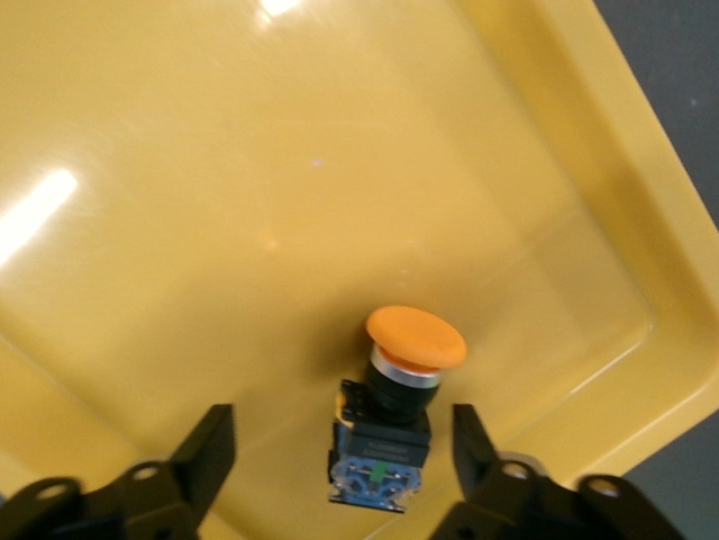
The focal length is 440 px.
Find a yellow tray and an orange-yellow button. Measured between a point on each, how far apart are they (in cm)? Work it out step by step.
Yellow tray: at (285, 168), depth ≈ 16.5 cm
Orange-yellow button: at (420, 340), depth ≈ 15.7 cm
Gap in the image plane ≈ 8.1 cm
Depth gap = 16.5 - 15.7 = 0.8 cm
Straight-line distance = √(gap in the image plane² + depth gap²) = √(8.1² + 0.8²) = 8.1 cm
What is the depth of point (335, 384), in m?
0.19
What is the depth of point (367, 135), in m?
0.16
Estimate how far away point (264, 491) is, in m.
0.20
